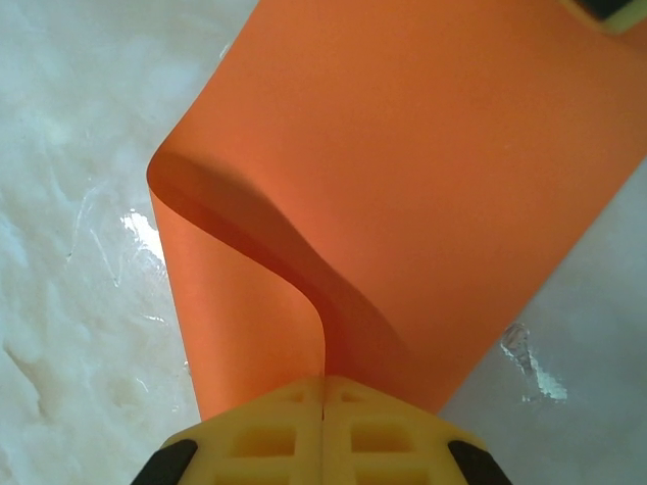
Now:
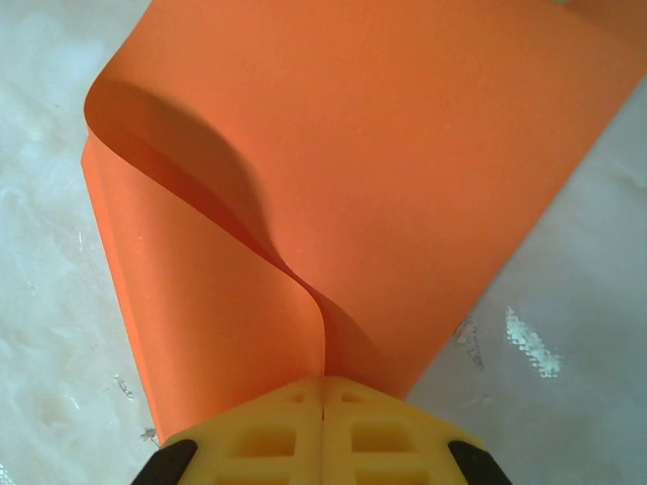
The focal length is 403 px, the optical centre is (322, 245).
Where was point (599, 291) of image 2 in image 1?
[645, 306]
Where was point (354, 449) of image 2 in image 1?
on the gripper
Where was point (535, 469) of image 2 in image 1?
[578, 470]
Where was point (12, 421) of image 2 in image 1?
[86, 400]
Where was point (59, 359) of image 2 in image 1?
[134, 346]
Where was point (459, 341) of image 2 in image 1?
[511, 346]
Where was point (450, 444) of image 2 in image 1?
on the gripper
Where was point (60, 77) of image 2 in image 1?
[158, 91]
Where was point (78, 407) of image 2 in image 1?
[147, 392]
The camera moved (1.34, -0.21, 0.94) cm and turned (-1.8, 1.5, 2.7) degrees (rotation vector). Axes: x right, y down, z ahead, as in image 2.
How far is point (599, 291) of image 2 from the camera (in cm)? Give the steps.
Match in image 1: (645, 306)
Lens distortion: small
Without the rotation = (645, 306) rotated by (1.8, -1.5, -2.7) degrees = (629, 277)
Shift in x = 629 - 599 = 30 px
Pixels from centre = 629 - 322 = 307 px
Depth = (focal length · move right - pixels from centre · move ahead) / shift = (403 · 1.34 - 307 · 0.94) / 30 = (540.02 - 288.58) / 30 = 251.44 / 30 = 8.4 cm
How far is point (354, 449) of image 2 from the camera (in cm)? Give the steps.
Match in image 1: it moves with the camera, so can't triangulate
Estimated depth ≈ 7.0 cm
